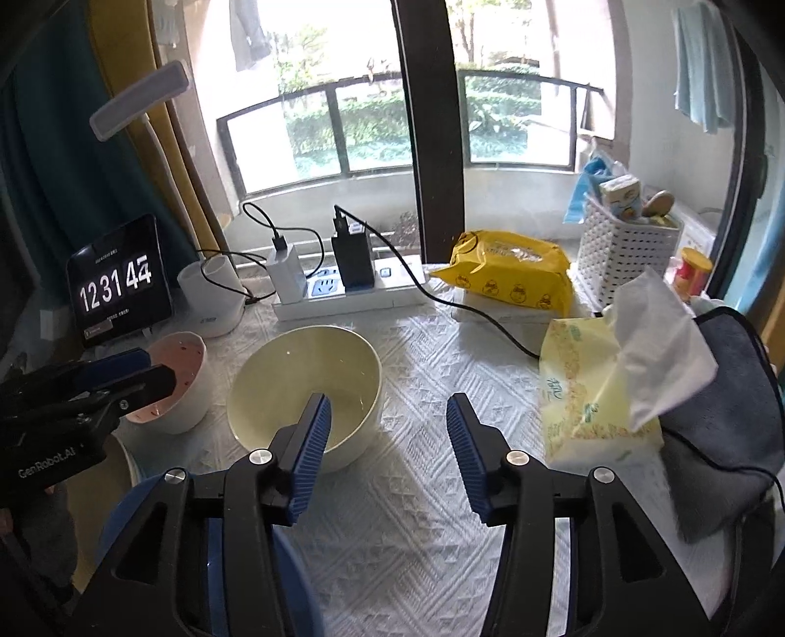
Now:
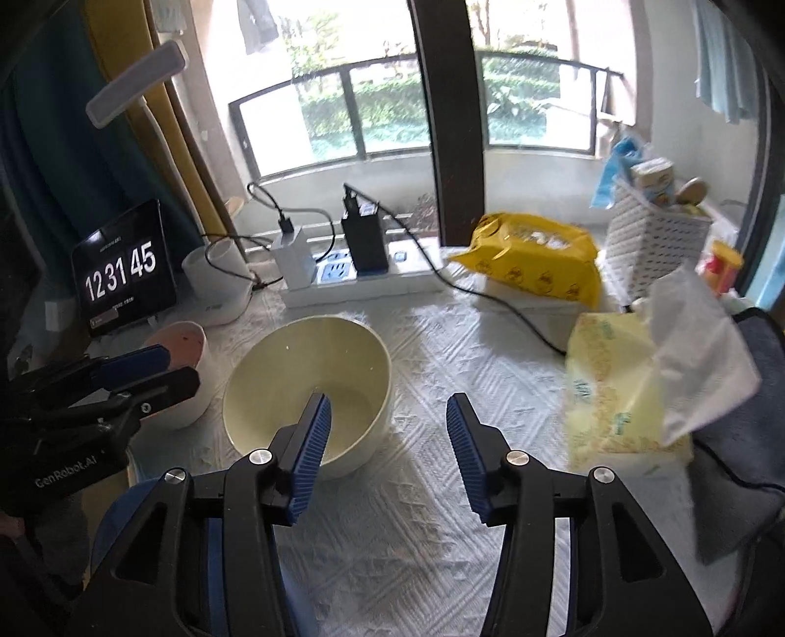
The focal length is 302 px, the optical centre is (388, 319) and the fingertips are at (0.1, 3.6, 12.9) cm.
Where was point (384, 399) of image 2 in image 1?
[374, 400]
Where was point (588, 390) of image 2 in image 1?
[559, 387]
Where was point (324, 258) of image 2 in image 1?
[313, 274]
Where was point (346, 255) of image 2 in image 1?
[334, 271]
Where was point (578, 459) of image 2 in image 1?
[552, 448]
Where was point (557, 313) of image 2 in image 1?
[531, 321]
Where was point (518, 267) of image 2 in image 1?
[494, 280]
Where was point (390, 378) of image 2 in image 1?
[380, 382]
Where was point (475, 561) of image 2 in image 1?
[464, 545]
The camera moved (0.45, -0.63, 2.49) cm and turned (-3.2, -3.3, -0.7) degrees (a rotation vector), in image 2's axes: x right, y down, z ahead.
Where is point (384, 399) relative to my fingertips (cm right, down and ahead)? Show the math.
In image 1: (374, 400)
Lens distortion: small
Corrected for the turn = (374, 400) rotated by (3.2, 3.3, 0.7) degrees = (391, 382)
Shift in y = 382 - 399 = -17 px
Pixels from centre = 382 - 319 = 63 px
Depth = (focal length * move down - pixels from centre * move ahead) / shift = (302 * (-0.63) - 63 * 2.49) / (-17) = (-190.26 - 156.87) / (-17) = -347.13 / (-17) = 20.4 cm
Right of the camera = (x - centre x) * depth / focal length = (384 - 388) * 20.4 / 302 = -0.3 cm
Down from the camera = (y - centre y) * depth / focal length = (399 - 319) * 20.4 / 302 = 5.4 cm
From the fingertips = (right, down, depth) - fingertips = (-0.3, 5.4, 20.4) - (0.1, 3.6, 12.9) = (-0.4, 1.8, 7.5) cm
Between the fingers? no
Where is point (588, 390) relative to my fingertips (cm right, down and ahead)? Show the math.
In image 1: (559, 387)
Lens distortion: too large to triangulate
Depth by eye ~ 17.6 cm
Right of the camera ~ 14.1 cm
Down from the camera ~ 5.0 cm
From the fingertips = (right, down, depth) - fingertips = (14.1, 5.0, 17.6) - (0.1, 3.6, 12.9) = (14.0, 1.4, 4.7) cm
Between the fingers? no
